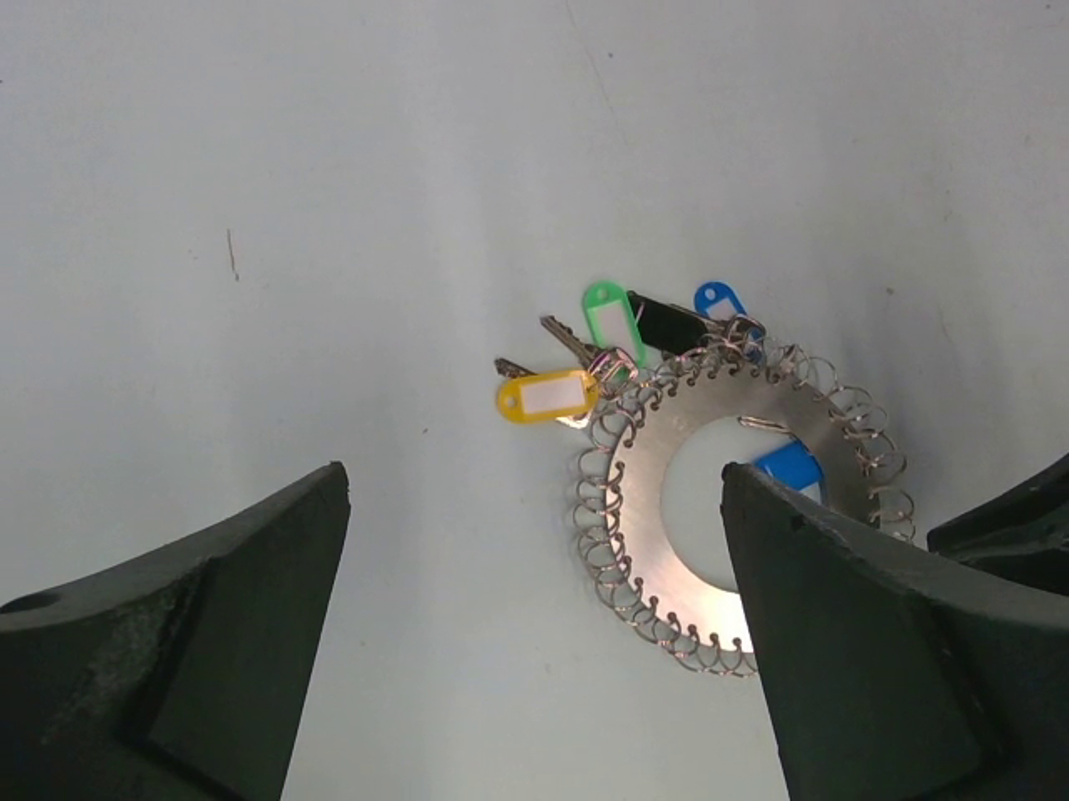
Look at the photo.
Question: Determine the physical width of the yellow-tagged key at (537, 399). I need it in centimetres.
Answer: 2.2 centimeters.

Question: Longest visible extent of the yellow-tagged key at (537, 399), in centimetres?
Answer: 4.9 centimeters.

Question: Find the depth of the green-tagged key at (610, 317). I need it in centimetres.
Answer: 33.2 centimeters.

